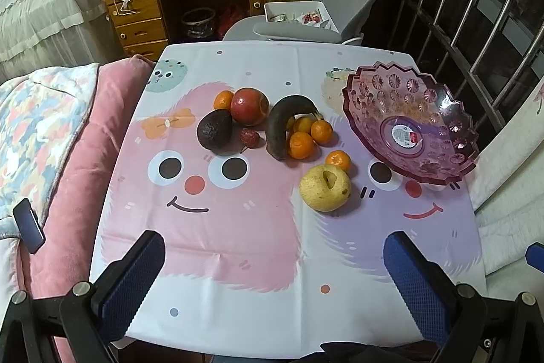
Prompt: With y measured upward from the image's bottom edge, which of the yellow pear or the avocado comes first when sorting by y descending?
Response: The avocado.

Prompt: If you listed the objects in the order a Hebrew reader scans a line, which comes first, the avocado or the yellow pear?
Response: The yellow pear.

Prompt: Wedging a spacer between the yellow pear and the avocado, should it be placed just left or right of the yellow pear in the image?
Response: Left.

